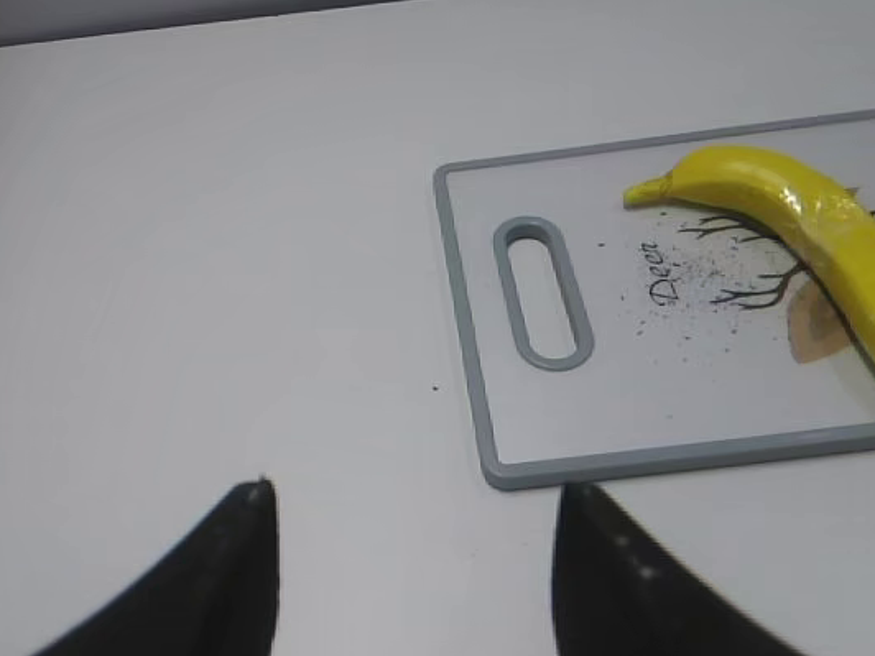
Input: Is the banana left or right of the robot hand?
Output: Right.
